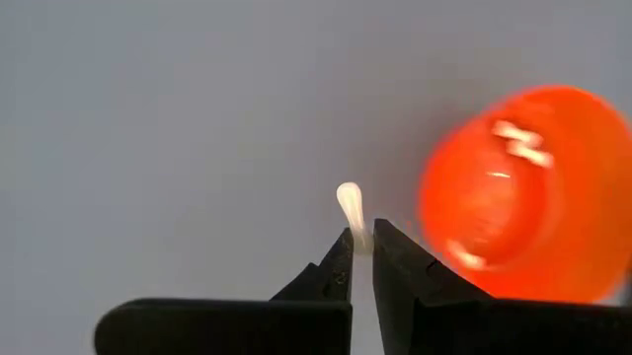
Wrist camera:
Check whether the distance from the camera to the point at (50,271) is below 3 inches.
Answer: No
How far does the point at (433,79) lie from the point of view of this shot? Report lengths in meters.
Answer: Roughly 0.189 meters
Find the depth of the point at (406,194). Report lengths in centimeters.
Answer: Roughly 18.9 centimeters
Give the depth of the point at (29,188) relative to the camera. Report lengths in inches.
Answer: Roughly 5.9 inches
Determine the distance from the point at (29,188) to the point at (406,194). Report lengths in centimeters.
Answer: Roughly 19.4 centimeters
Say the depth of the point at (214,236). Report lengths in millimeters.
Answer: Roughly 169 millimeters
